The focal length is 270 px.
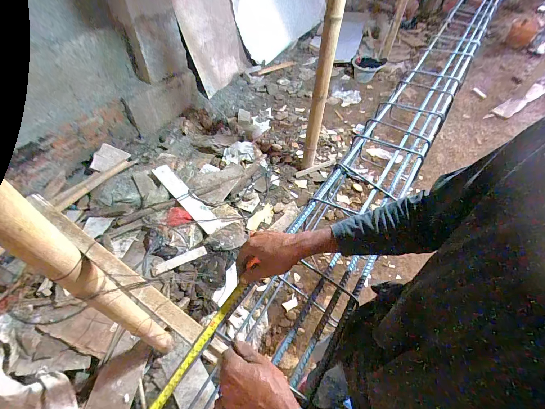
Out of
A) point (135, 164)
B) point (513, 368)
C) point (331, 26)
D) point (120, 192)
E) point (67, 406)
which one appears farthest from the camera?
point (135, 164)

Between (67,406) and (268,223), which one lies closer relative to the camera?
(67,406)

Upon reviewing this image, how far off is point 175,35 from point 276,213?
131.6 centimetres

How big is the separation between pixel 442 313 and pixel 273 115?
2.069m

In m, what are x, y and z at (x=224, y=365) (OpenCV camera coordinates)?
(-0.070, 0.232, 0.384)

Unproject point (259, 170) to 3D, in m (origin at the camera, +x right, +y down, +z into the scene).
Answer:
(-0.088, -0.228, 1.784)

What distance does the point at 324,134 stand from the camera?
1962 mm

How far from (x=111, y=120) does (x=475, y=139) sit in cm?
255.4

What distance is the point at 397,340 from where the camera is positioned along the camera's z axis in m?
0.416

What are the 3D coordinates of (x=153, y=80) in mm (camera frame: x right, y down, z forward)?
(-834, -872, 1868)

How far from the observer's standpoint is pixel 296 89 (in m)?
2.464

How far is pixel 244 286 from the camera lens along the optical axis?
502mm

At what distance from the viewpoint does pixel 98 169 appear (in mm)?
1704

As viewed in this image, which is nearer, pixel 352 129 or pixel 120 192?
pixel 120 192

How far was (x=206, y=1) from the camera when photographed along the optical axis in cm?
183.5

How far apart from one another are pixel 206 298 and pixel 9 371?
2.351ft

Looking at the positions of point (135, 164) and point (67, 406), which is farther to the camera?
point (135, 164)

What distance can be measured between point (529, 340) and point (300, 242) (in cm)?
30.7

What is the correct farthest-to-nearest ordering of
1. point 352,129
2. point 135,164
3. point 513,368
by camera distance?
1. point 352,129
2. point 135,164
3. point 513,368

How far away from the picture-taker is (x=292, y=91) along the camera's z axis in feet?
7.970

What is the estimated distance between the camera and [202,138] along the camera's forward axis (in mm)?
1932

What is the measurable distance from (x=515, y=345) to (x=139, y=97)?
214.4cm

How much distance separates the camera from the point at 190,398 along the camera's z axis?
43.19 inches
